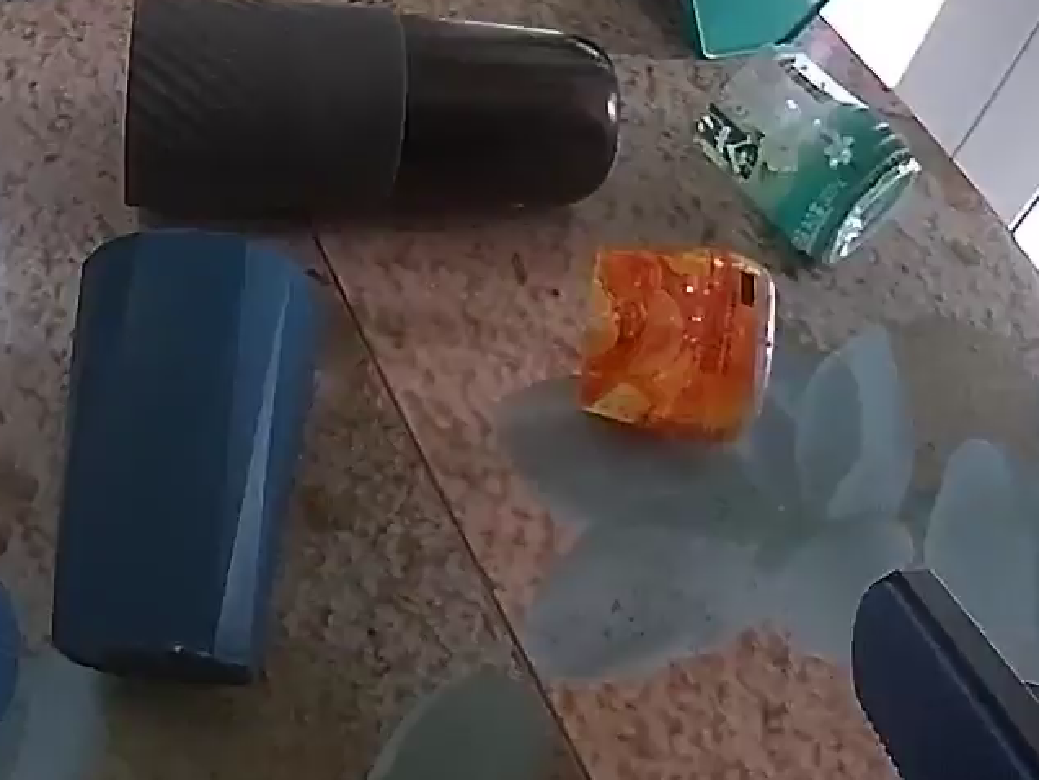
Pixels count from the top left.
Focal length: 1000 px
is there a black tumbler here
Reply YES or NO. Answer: YES.
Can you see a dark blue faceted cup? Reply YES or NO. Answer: YES.
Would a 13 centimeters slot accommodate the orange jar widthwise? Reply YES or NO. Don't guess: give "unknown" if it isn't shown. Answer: YES.
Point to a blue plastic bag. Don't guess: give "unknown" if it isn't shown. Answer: unknown
